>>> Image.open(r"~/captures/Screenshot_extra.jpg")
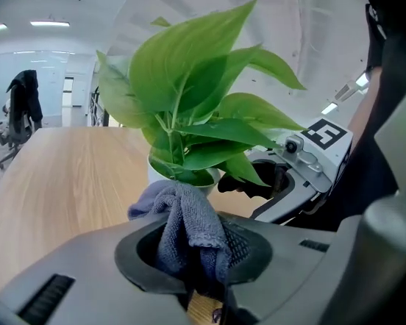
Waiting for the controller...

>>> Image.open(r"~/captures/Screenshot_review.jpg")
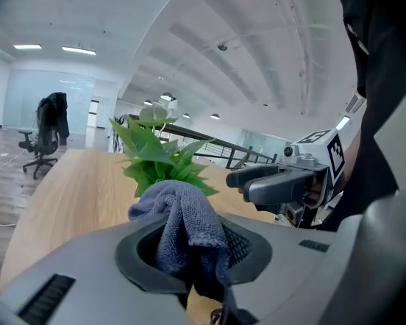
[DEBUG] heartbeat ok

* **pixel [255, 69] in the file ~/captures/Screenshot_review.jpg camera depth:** 115 inches
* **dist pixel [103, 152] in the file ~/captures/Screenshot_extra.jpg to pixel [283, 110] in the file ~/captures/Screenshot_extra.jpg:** 236 inches
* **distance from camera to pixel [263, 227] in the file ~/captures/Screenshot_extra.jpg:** 3 inches
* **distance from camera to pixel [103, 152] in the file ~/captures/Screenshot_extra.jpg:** 10 inches
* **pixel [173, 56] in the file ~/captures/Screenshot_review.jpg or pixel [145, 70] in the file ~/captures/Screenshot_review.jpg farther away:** Pixel [145, 70] in the file ~/captures/Screenshot_review.jpg
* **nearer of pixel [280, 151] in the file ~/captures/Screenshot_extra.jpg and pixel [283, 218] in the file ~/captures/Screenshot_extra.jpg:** Pixel [283, 218] in the file ~/captures/Screenshot_extra.jpg
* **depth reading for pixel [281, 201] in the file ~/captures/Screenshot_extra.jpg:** 4 inches
